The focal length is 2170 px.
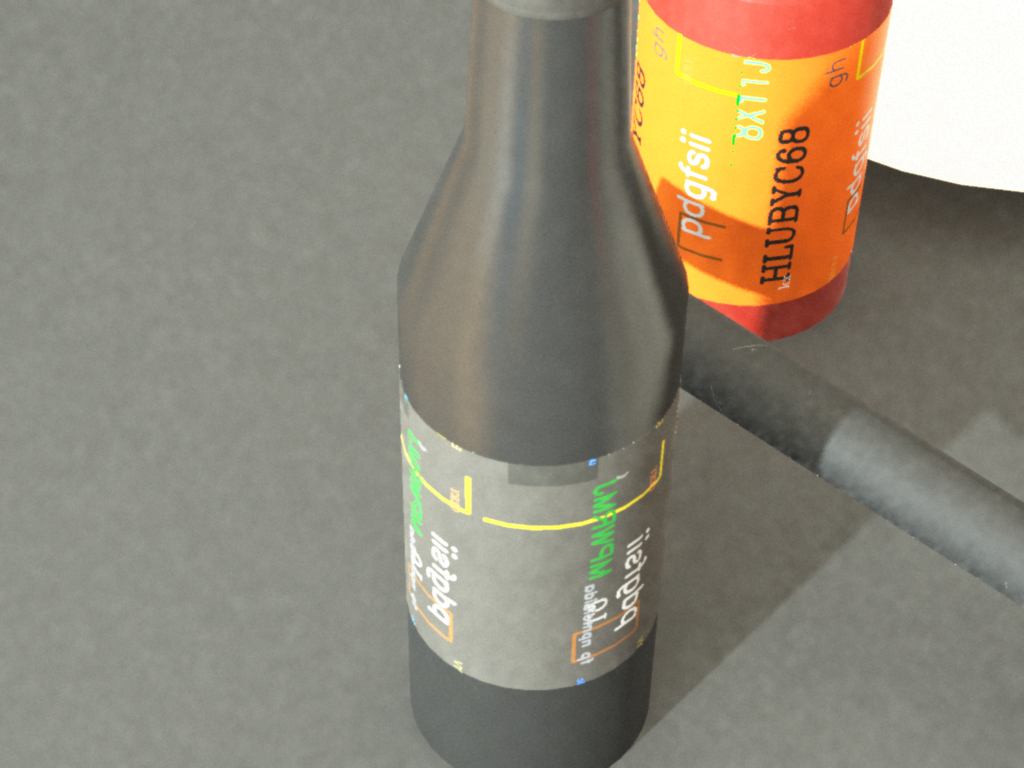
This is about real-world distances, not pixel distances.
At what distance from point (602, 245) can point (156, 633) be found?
0.650 ft

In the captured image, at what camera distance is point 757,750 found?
531mm

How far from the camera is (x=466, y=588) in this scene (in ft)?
1.558

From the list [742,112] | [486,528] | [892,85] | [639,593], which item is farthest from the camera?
[892,85]

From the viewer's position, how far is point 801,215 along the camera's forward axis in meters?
0.601

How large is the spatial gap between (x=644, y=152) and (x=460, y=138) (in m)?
0.195

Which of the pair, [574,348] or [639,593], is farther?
[639,593]

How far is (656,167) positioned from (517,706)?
175 mm

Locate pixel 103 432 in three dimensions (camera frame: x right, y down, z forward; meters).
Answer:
(-0.114, 0.013, 0.604)

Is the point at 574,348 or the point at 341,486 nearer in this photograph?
the point at 574,348

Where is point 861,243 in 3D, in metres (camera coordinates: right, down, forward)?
(0.107, -0.043, 0.664)

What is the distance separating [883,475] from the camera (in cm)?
52.7

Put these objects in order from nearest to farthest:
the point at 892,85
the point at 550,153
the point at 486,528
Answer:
the point at 550,153, the point at 486,528, the point at 892,85

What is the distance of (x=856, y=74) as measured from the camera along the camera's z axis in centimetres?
57.5

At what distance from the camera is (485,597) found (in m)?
0.474

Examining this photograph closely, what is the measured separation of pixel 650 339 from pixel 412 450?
0.063 meters

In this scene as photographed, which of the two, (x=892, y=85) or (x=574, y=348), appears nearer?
(x=574, y=348)

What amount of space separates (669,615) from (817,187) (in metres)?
0.126

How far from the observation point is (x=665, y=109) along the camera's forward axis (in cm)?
58.8

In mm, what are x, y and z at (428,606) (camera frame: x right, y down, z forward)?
(-19, 50, 492)

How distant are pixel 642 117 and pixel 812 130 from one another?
0.050 m

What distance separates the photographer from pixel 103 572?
1.865 feet

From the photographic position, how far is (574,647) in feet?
1.590
